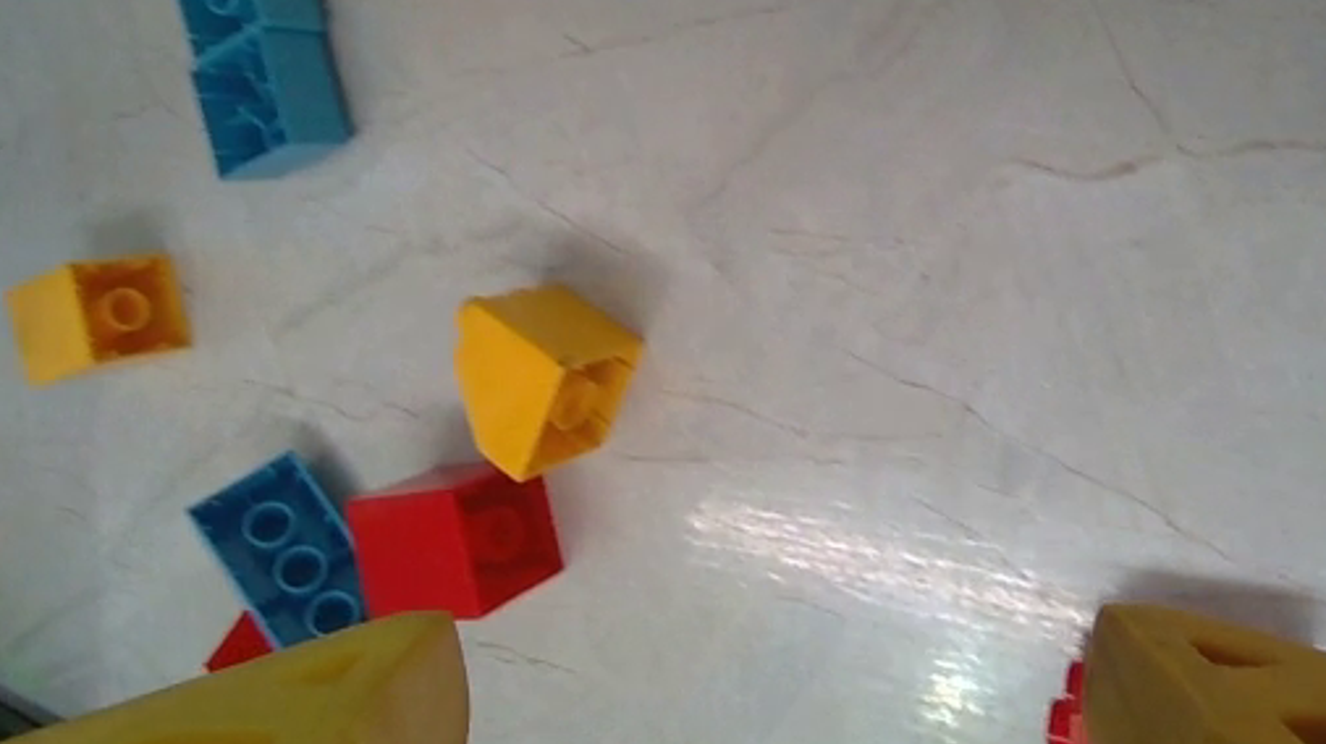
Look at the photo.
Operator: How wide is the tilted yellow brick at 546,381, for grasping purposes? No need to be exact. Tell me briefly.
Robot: About 41 mm across.
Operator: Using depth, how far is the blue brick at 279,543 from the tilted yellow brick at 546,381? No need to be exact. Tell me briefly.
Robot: They're about 119 mm apart.
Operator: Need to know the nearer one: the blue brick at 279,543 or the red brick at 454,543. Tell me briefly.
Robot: The red brick is the nearer one.
